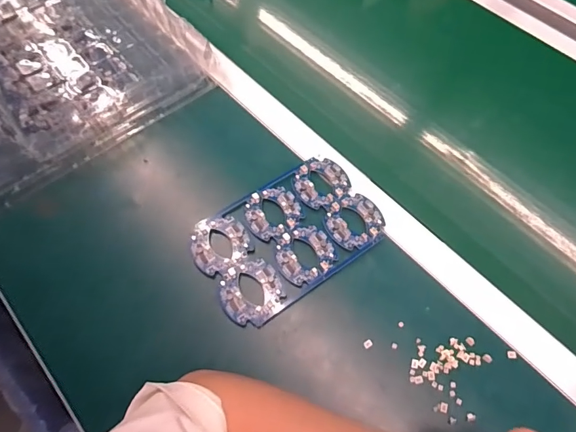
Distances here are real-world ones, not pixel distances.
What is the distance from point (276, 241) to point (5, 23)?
538 millimetres

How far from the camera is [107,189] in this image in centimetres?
54.6

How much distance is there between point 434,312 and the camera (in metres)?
0.432

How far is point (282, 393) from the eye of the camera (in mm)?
413

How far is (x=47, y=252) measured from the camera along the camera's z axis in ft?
1.726

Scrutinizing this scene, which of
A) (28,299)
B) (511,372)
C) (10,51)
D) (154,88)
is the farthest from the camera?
(10,51)

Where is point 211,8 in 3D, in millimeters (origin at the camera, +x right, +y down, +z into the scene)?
(-135, -380, 756)

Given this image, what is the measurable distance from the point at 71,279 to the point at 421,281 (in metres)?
0.408

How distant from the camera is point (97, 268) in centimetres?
52.6

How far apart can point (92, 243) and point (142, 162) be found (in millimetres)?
116

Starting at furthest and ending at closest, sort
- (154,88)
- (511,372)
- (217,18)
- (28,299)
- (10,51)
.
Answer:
(217,18) → (10,51) → (154,88) → (28,299) → (511,372)

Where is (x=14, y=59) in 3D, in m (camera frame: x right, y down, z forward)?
(-0.388, -0.226, 0.625)

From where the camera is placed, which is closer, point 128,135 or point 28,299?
point 28,299

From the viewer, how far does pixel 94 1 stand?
674 mm

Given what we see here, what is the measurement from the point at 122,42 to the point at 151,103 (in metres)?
0.127

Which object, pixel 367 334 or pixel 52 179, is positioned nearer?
pixel 367 334

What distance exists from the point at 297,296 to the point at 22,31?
56.8 centimetres

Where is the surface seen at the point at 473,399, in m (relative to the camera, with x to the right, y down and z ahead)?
(0.180, 0.177, 0.390)

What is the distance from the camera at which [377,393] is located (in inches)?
15.91

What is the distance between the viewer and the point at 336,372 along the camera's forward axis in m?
0.420

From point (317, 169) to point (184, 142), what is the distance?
0.613 ft

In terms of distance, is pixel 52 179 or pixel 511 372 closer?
pixel 511 372

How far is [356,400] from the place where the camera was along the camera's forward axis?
405mm
